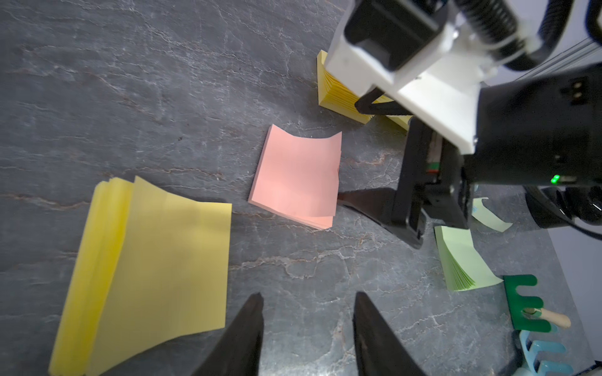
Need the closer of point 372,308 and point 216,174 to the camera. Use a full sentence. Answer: Weighing point 372,308 against point 216,174 for camera distance, the nearer is point 372,308.
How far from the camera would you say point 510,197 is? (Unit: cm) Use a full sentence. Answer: The depth of point 510,197 is 47.6 cm.
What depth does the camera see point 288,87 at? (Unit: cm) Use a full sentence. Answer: The z-distance from the camera to point 288,87 is 24.0 cm.
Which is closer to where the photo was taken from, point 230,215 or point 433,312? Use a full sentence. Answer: Depth-wise, of point 230,215 and point 433,312, the nearer is point 230,215.
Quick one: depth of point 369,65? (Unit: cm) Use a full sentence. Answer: In camera coordinates, point 369,65 has a depth of 9.7 cm.
